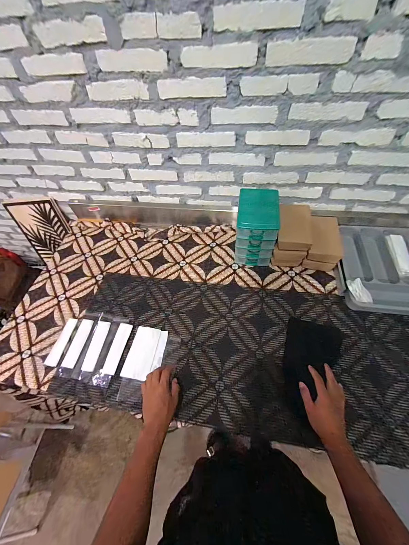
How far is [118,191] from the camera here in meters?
0.95

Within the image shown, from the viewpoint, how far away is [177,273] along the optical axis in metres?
0.85

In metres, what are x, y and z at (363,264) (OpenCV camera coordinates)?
(0.580, -0.030, 0.780)

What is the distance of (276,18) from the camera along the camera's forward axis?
1.534 feet

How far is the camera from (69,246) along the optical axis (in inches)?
39.05

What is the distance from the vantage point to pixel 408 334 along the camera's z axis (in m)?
0.66

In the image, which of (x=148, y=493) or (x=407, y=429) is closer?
(x=148, y=493)

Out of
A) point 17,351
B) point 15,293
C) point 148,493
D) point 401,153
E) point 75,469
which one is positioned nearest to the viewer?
point 148,493

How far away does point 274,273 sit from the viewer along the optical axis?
80.9 cm

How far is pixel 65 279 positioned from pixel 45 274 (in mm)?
97

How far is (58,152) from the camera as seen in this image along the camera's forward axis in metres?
0.85

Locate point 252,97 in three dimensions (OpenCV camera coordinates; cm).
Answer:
(13.2, -48.5, 59.0)

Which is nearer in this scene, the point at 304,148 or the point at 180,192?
the point at 304,148

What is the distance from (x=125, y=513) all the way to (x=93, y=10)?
3.401 feet

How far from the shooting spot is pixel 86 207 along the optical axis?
104.5 centimetres

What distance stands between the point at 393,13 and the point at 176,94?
49.9 cm

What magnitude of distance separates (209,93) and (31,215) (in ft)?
3.67

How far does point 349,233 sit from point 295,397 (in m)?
0.67

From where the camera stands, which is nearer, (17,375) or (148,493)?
(148,493)

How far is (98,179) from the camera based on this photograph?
90.7cm

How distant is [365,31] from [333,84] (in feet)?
0.31

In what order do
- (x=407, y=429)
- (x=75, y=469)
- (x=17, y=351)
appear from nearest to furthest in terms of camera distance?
1. (x=407, y=429)
2. (x=17, y=351)
3. (x=75, y=469)

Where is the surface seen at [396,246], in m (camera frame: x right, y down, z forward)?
(0.709, -0.096, 0.787)
